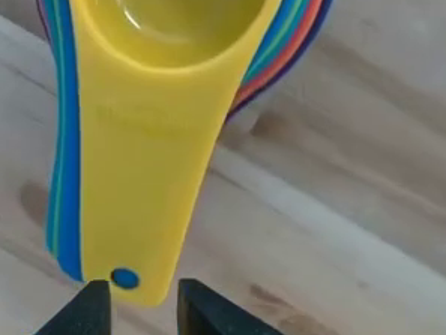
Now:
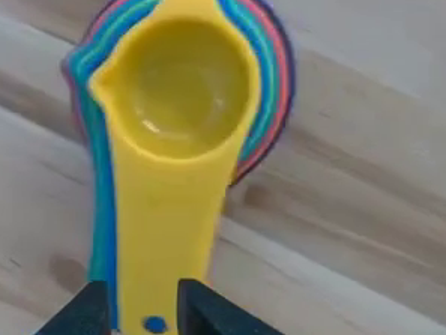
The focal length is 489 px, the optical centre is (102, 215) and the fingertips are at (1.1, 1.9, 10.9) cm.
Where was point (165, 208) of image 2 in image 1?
[143, 135]
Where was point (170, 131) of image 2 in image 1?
[157, 27]
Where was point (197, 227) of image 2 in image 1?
[184, 168]
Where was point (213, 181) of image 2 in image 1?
[210, 103]
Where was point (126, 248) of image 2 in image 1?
[92, 184]
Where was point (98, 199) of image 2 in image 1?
[59, 117]
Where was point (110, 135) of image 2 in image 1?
[75, 31]
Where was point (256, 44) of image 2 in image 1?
out of view
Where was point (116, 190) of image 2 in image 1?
[81, 106]
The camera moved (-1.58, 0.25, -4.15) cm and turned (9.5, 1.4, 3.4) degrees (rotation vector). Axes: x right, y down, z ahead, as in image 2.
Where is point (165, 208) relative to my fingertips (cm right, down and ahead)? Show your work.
In image 1: (143, 135)
Lens distortion: small
Without the rotation = (143, 135) rotated by (-9.5, -1.4, -3.4) degrees = (128, 215)
Parallax in x = 128 - 165 = -37 px
Pixels from centre = 128 - 102 = 26 px
Depth = (focal length × move right - pixels from centre × move ahead) / parallax = (489 × (-1.58) - 26 × (-4.15)) / (-37) = (-772.62 - (-107.9)) / (-37) = -664.72 / (-37) = 18.0 cm
Right of the camera = (x - centre x) × depth / focal length = (165 - 102) × 18.0 / 489 = 2.3 cm
Down from the camera = (y - centre y) × depth / focal length = (208 - 215) × 18.0 / 489 = -0.3 cm
From the fingertips = (right, down, depth) - fingertips = (2.3, -0.3, 18.0) - (1.1, 1.9, 10.9) = (1.2, -2.2, 7.1) cm
If I closed now, would that point be between the fingertips? no
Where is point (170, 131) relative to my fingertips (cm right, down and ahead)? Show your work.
In image 1: (157, 27)
Lens distortion: small
Without the rotation = (157, 27) rotated by (-9.5, -1.4, -3.4) degrees = (134, 113)
Parallax in x = 134 - 170 = -36 px
Pixels from centre = 134 - 102 = 32 px
Depth = (focal length × move right - pixels from centre × move ahead) / parallax = (489 × (-1.58) - 32 × (-4.15)) / (-36) = (-772.62 - (-132.8)) / (-36) = -639.82 / (-36) = 17.8 cm
Right of the camera = (x - centre x) × depth / focal length = (170 - 102) × 17.8 / 489 = 2.5 cm
Down from the camera = (y - centre y) × depth / focal length = (131 - 215) × 17.8 / 489 = -3.1 cm
From the fingertips = (right, down, depth) - fingertips = (2.5, -3.1, 17.8) - (1.1, 1.9, 10.9) = (1.4, -5.0, 6.9) cm
If I closed now, would that point be between the fingertips? no
